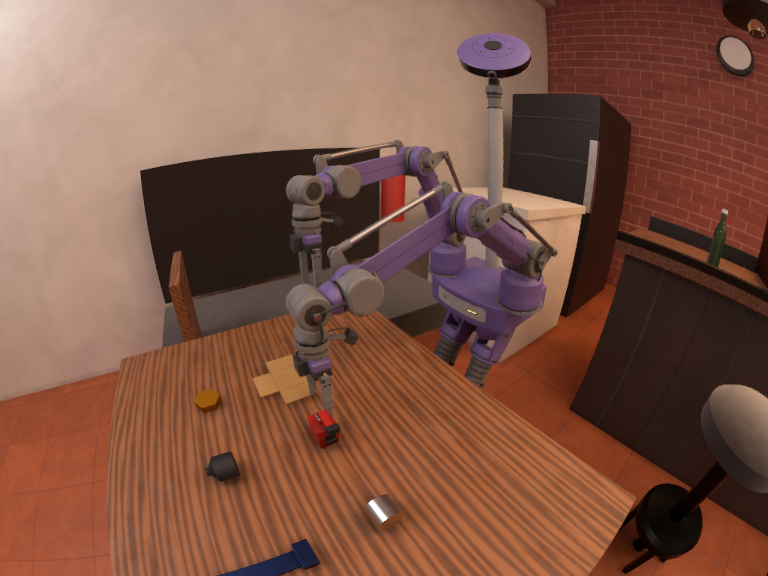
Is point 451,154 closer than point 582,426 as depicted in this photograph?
No

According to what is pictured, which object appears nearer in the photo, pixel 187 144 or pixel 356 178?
pixel 356 178

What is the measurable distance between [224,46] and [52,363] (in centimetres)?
256.5

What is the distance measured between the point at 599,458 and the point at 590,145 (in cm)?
220.9

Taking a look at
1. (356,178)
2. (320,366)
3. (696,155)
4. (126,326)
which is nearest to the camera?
(320,366)

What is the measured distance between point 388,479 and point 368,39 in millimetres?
2684

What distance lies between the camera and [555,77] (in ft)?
10.208

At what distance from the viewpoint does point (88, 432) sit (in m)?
1.164

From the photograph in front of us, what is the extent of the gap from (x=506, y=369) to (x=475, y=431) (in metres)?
1.521

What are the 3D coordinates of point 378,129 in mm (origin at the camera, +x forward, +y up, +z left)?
(2281, 1259, 44)

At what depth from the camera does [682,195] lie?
7.384 ft

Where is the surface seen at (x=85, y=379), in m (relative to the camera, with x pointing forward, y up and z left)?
(1.553, -0.699, 2.280)

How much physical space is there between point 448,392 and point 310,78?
7.086 feet

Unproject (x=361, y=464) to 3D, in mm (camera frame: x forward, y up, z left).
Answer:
(538, -339, 43)

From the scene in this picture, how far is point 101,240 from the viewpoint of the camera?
142.5 cm

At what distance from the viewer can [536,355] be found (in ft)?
6.887

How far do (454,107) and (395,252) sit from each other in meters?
2.632

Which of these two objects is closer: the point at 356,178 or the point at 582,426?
the point at 356,178

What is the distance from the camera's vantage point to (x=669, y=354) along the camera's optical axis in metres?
1.026

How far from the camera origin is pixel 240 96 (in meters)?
1.633

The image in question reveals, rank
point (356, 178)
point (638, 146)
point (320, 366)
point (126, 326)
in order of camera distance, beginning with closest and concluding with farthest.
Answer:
1. point (320, 366)
2. point (356, 178)
3. point (126, 326)
4. point (638, 146)

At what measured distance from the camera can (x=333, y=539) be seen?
1.280 ft

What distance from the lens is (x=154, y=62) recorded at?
120.9 centimetres
